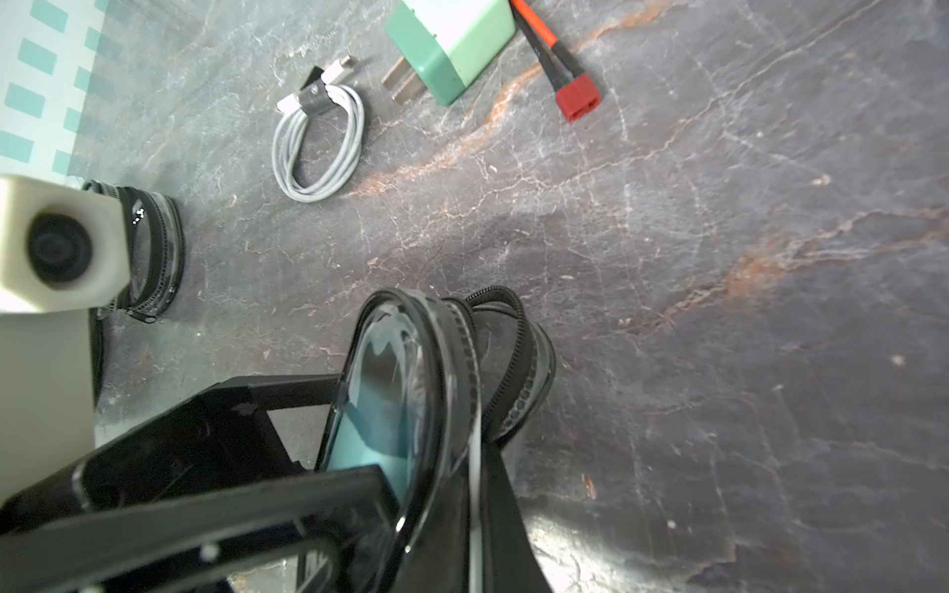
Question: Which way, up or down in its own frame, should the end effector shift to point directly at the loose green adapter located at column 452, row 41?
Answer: You'd move up.

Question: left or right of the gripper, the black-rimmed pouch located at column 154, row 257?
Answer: Hmm, left.

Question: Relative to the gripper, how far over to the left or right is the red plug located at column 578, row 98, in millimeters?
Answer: Something like 41 millimeters right.

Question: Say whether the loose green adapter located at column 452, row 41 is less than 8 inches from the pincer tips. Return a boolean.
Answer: True

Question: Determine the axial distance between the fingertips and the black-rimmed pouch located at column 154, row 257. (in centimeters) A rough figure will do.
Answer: 16 centimeters.

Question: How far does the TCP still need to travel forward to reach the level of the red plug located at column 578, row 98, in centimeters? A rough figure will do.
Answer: About 8 centimeters, forward only.

